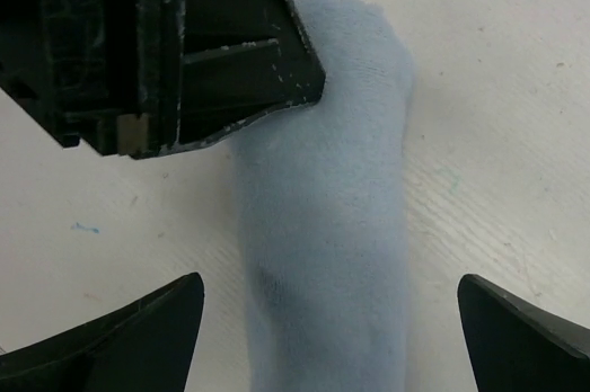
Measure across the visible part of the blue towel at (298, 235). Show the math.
True size: about 6.8 cm
Endpoints: (240, 234), (405, 237)
Apparent size = sqrt((405 - 240)^2 + (237 - 234)^2) = 165 px
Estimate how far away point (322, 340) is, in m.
0.169
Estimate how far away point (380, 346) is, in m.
0.172
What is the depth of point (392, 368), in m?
0.175
